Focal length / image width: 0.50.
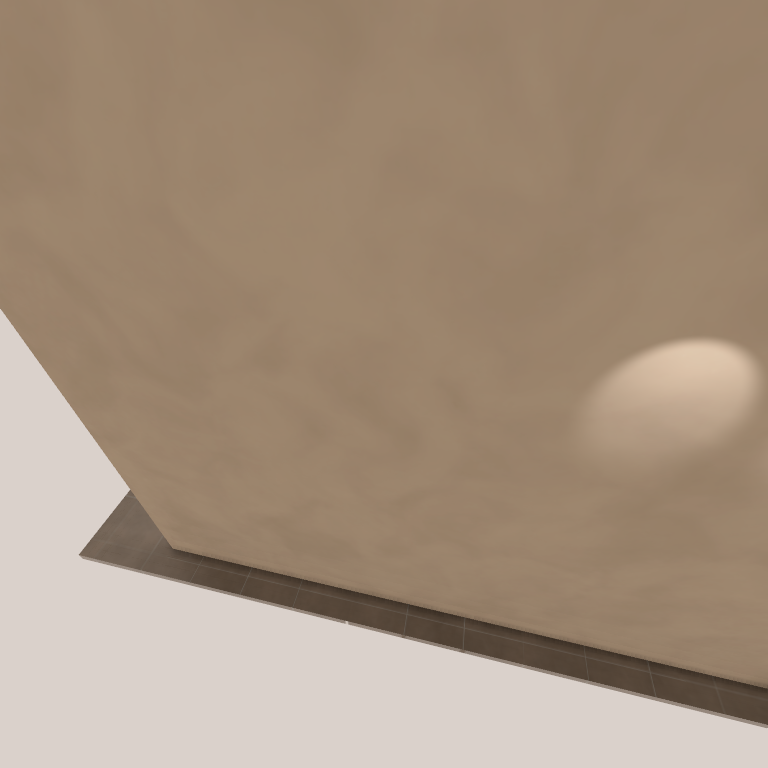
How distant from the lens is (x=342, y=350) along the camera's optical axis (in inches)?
41.96

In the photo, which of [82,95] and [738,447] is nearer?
[82,95]

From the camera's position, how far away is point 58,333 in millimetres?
1264

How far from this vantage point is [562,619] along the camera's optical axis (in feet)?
6.143

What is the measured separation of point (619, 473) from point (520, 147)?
0.930m

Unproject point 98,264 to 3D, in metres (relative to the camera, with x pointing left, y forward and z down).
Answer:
(0.749, 1.045, -0.314)

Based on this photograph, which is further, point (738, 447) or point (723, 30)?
point (738, 447)

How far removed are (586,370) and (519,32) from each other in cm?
66.8

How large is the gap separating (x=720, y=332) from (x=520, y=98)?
61.9 cm

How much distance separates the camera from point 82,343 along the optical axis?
1.272 metres

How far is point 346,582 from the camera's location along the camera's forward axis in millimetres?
2123

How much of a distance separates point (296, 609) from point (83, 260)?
189.3cm

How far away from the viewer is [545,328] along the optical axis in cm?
89.9

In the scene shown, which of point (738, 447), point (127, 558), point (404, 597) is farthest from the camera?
point (127, 558)

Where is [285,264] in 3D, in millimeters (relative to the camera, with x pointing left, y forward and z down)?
(230, 929, -279)

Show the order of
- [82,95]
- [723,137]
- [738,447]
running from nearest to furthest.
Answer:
[723,137] → [82,95] → [738,447]

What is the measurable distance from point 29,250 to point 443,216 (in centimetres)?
109.9

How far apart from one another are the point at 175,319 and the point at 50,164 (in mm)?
416

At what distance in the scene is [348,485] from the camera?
149.5cm

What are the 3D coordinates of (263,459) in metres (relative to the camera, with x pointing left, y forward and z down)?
(0.453, 1.499, 0.284)

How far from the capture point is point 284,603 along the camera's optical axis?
212.9cm

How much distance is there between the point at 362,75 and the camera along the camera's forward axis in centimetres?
66.3

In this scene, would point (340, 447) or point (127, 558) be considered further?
point (127, 558)
